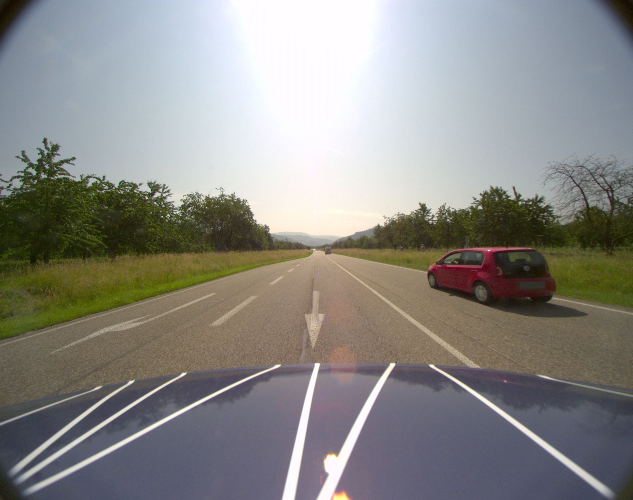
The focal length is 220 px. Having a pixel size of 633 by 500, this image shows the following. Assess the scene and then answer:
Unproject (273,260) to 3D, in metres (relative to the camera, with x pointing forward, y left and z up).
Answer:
(34.66, 6.87, -1.24)

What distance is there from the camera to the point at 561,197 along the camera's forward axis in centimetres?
2332

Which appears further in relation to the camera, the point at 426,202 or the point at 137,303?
the point at 426,202

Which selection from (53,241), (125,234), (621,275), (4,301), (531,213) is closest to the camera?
(621,275)

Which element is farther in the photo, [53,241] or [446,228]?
[446,228]

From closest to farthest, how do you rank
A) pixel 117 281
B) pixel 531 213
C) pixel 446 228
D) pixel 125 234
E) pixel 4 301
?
pixel 4 301 < pixel 117 281 < pixel 125 234 < pixel 531 213 < pixel 446 228

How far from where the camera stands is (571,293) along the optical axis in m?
3.72

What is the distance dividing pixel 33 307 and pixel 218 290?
18.2 feet

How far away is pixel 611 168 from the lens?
21917mm

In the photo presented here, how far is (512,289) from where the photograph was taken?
187 inches

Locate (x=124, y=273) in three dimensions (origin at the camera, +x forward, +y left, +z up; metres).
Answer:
(10.52, 9.16, -0.98)

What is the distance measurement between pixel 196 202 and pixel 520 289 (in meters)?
39.0

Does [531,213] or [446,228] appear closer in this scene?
[531,213]

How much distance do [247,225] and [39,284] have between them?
2962 centimetres

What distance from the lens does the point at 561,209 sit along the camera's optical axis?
75.9 feet

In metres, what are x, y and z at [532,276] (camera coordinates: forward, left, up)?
(4.48, -4.32, -0.47)

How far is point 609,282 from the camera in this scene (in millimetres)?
3553

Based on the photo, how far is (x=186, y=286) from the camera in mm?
11246

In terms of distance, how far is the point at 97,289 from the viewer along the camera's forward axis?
8324mm

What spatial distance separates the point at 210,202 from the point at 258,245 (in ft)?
53.1

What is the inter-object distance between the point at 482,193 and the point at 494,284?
37950mm

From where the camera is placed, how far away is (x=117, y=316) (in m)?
6.34

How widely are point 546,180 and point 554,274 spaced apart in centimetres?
2774
